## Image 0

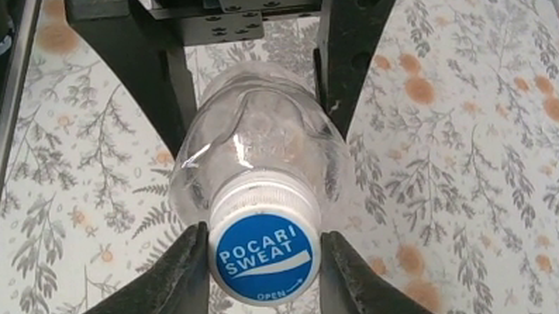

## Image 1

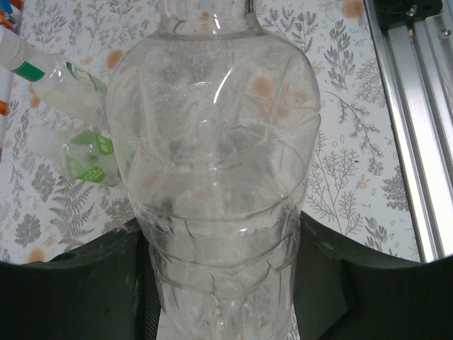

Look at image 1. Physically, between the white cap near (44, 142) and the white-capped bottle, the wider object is the white-capped bottle.
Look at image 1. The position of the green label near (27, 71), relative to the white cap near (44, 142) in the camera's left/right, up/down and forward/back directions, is 3 centimeters to the left, 9 centimeters up and 2 centimeters forward.
